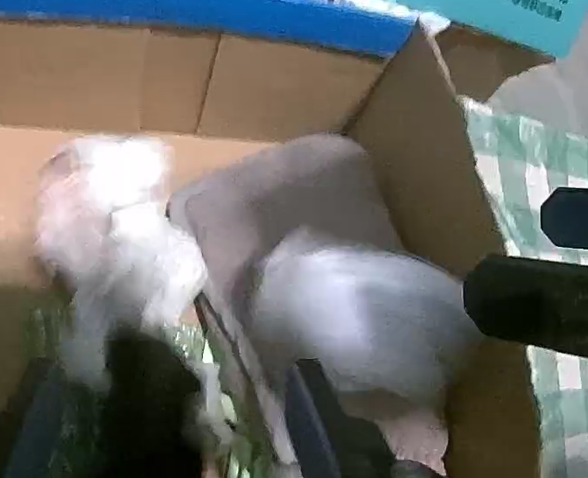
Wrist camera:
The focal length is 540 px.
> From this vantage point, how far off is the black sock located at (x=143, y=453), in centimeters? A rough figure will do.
21
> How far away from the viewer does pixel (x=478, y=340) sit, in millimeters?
201
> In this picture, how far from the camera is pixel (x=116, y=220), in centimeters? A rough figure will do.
23
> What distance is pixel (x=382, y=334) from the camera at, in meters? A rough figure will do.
0.20
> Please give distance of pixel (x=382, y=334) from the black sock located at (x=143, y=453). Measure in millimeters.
109
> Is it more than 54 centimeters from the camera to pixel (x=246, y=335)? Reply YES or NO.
NO
